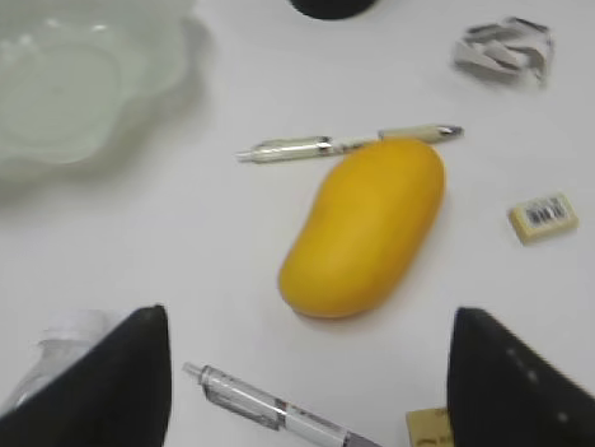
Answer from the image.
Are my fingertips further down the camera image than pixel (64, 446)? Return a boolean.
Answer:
False
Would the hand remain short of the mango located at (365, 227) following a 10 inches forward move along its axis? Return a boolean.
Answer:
False
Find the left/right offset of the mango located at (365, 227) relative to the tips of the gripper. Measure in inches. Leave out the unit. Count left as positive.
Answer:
-1.3
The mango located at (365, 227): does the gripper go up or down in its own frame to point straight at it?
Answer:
down
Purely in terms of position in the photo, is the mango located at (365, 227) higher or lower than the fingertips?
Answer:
Higher
